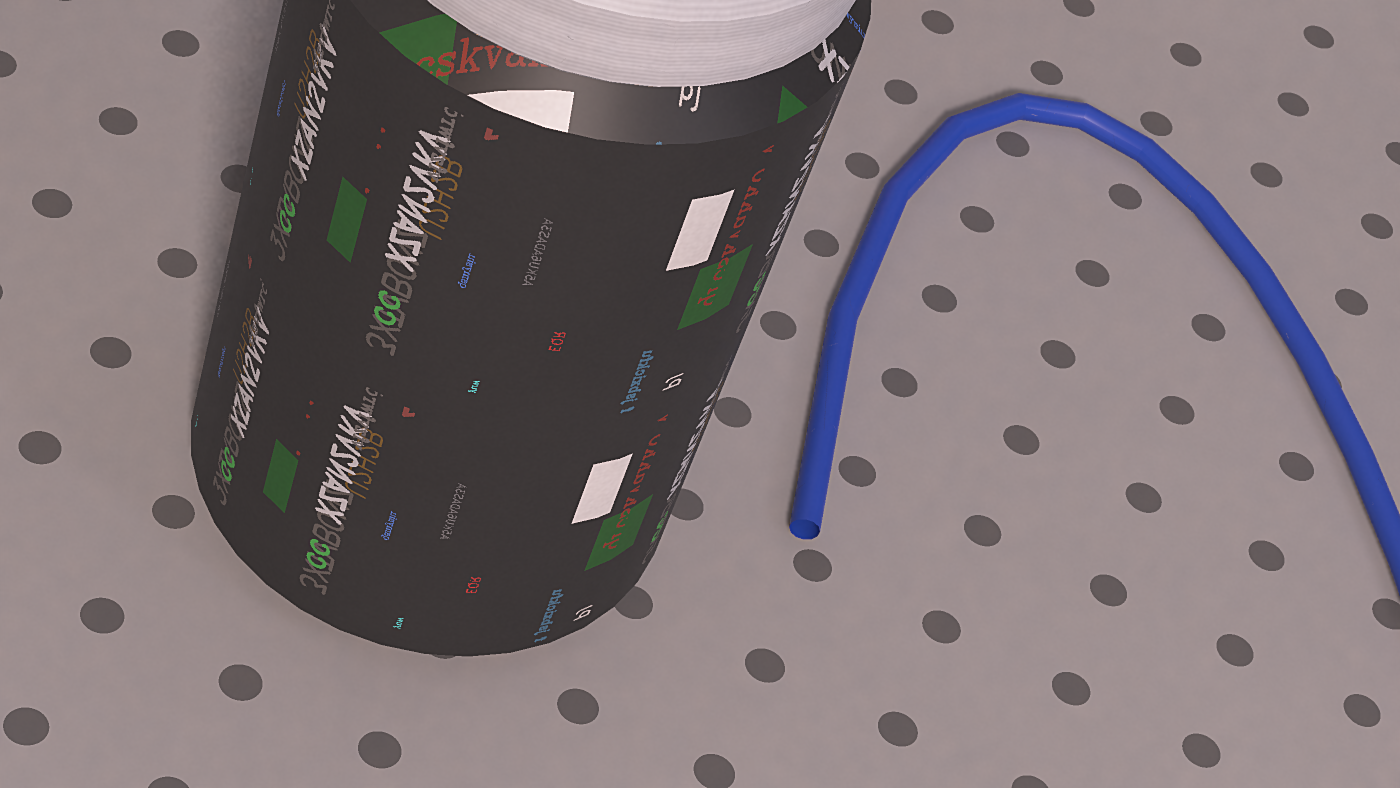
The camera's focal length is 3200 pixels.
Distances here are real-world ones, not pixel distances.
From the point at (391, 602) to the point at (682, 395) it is 55 mm.
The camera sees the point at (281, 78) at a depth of 418 mm.
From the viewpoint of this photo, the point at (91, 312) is 500 mm away.
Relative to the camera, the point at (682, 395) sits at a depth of 440 mm.
